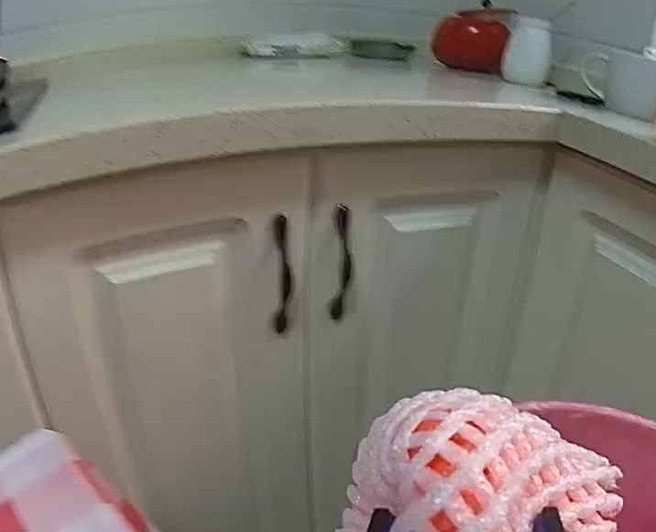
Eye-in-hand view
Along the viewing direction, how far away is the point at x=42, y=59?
0.849 metres.
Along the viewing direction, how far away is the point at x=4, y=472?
0.357 metres.
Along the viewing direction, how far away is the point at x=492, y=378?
0.778 metres.
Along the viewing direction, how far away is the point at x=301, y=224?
0.558 metres.
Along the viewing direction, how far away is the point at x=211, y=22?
0.965 metres.
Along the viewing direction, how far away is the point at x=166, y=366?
0.556 metres.
